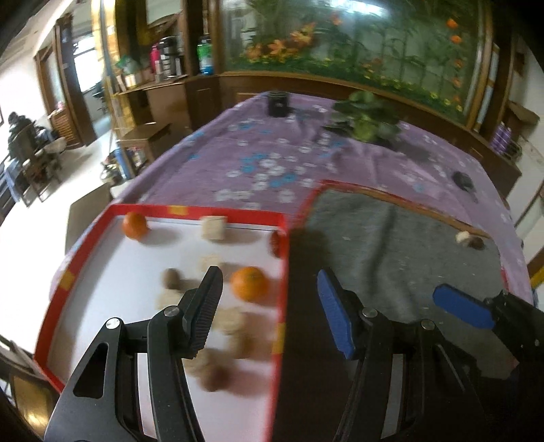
pixel [130, 148] depth from viewpoint = 1.252 m.
est. distance pixel [322, 157] to pixel [130, 148] = 1.513 m.
pixel [416, 271] or pixel [142, 139] farther away = Pixel [142, 139].
pixel [320, 222] depth from viewpoint = 0.254 m.
closest between pixel [219, 51] and pixel [322, 157] = Pixel [322, 157].
pixel [284, 251] camera range = 0.197 m.
range pixel [142, 139] to pixel [219, 51] = 0.786 m.
spatial distance pixel [284, 251] to pixel [416, 271] = 0.170 m.
